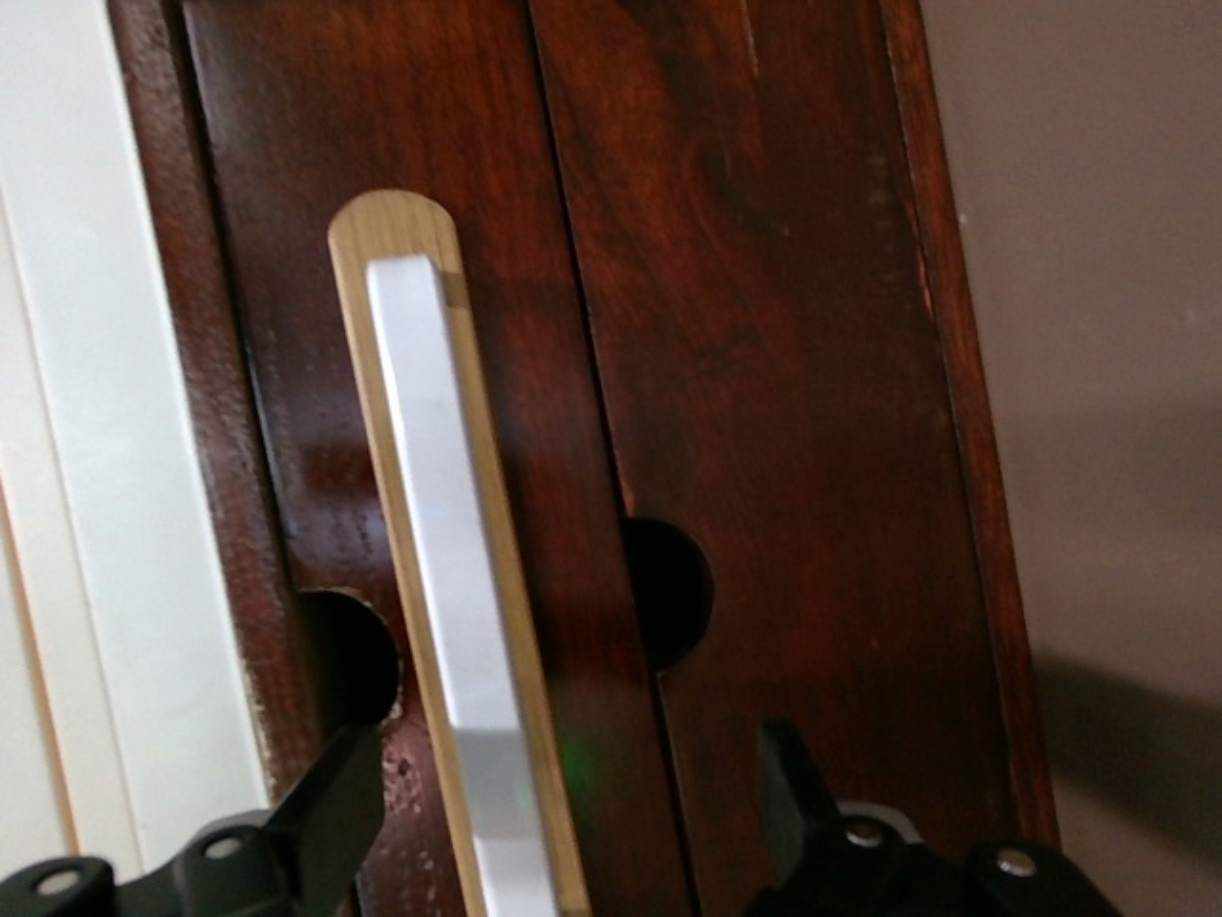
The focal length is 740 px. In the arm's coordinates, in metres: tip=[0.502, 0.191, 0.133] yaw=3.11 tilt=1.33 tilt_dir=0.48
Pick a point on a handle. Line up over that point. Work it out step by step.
Handle: pixel (457, 612)
Where the gripper would land: (561, 705)
Gap right in the image ≈ -0.008 m
Gap up in the image ≈ 0.028 m
Image right, in the arm's axes = (cos(yaw), sin(yaw)) = (cos(3.11), sin(3.11)) = (-1.000, 0.032)
Image up, in the arm's axes = (-sin(yaw), cos(yaw)) = (-0.032, -1.000)
Move = gap right * image right + gap up * image up = -0.008 * (-1.000, 0.032) + 0.028 * (-0.032, -1.000) = (0.007, -0.028) m
Target = tip + move = (0.502, 0.191) + (0.007, -0.028) = (0.509, 0.163) m
Length of the move = sqrt(0.007^2 + (-0.028)^2) = 0.029 m
Lined up before moving (within 0.02 m)? 0.029 >= 0.02, so no
